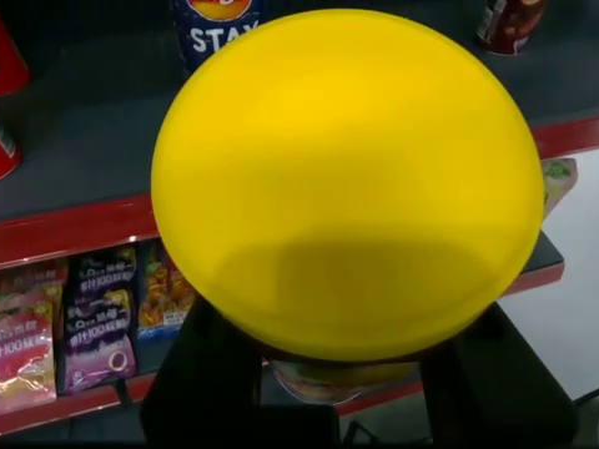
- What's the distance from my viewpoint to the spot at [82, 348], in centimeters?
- about 68.8 centimeters
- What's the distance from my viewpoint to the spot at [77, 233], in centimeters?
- about 36.2 centimeters
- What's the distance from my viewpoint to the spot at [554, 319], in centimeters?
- about 127.7 centimeters
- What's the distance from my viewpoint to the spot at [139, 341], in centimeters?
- about 70.2 centimeters
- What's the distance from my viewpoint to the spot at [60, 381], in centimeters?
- about 66.4 centimeters
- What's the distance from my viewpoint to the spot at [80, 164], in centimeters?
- about 39.3 centimeters
